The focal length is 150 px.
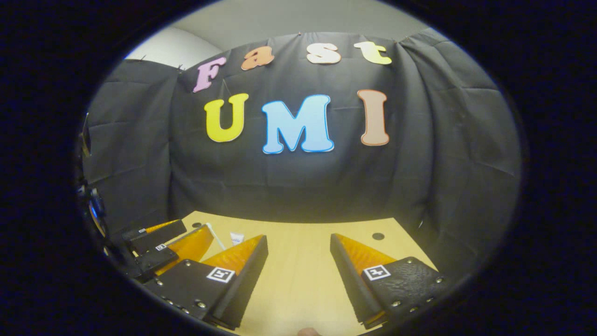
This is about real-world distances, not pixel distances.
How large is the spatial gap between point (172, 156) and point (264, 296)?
1.14 meters

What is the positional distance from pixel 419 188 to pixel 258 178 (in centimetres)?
84.8

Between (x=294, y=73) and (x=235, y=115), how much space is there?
0.40m

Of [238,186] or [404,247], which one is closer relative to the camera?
[404,247]

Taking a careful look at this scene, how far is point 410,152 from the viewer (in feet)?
1.89

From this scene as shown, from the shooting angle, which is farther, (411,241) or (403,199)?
(403,199)

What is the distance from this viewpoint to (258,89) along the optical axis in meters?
0.66

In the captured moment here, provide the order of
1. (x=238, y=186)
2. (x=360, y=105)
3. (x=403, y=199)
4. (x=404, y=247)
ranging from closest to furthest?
(x=404, y=247), (x=360, y=105), (x=403, y=199), (x=238, y=186)

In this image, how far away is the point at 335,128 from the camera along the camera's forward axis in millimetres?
629

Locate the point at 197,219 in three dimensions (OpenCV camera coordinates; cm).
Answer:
(-51.9, 22.0, 67.7)

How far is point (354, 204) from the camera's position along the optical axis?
27.63 inches

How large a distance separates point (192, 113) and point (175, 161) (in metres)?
0.41

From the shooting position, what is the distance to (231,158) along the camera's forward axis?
77.7 centimetres

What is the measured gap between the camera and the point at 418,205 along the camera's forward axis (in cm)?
62.8

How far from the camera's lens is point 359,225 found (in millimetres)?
645

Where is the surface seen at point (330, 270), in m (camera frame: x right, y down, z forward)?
(0.110, 0.307, 0.391)

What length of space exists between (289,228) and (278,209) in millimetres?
158

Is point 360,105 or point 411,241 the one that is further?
point 360,105

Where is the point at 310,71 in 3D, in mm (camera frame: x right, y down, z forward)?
(79, -633, 576)

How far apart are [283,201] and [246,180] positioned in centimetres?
23.3

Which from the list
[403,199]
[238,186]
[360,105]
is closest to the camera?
[360,105]

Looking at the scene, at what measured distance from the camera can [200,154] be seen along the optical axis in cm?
81.9

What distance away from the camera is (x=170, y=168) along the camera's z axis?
0.85m
